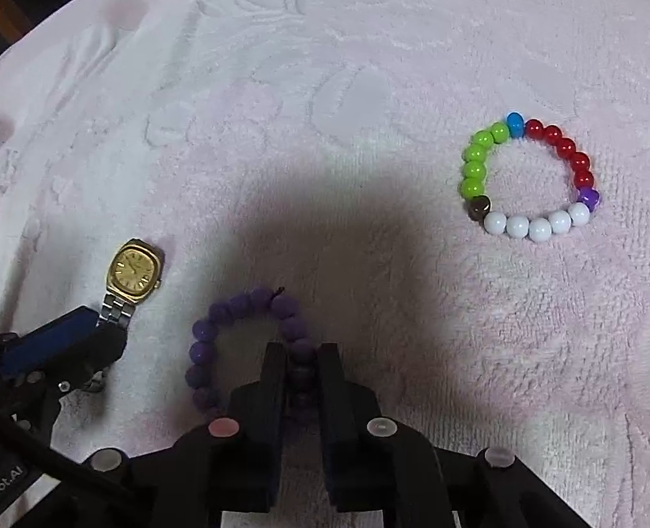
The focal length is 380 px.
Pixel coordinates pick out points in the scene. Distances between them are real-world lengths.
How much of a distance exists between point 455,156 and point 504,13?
0.134 m

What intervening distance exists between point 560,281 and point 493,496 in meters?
0.090

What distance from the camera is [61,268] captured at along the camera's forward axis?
197mm

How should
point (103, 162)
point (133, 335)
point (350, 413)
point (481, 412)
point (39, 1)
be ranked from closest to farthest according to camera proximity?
point (350, 413)
point (481, 412)
point (133, 335)
point (103, 162)
point (39, 1)

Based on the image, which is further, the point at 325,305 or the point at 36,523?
the point at 325,305

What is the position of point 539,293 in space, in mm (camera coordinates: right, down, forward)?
(77, 11, 121)

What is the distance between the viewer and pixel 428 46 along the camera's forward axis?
0.620 ft

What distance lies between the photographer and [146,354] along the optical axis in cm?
15.1

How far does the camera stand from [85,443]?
13.9cm

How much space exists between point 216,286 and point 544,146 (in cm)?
16.0

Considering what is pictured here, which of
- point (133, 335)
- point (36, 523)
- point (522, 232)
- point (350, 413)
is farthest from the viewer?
point (133, 335)

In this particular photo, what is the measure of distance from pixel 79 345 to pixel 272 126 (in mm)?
141

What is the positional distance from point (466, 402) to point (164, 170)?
189 mm

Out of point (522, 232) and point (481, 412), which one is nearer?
point (481, 412)

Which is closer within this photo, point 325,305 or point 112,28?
point 325,305

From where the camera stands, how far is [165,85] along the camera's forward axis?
25.0 centimetres

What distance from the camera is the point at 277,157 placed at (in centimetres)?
17.8

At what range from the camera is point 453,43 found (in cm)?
18.5

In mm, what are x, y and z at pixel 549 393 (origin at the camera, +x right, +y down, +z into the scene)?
(74, 42, 105)

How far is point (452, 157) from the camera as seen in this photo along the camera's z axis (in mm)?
155

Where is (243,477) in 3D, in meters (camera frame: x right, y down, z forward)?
(-0.016, 0.044, 0.069)

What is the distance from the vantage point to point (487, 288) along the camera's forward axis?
0.419ft

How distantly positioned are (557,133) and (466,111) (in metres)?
0.045
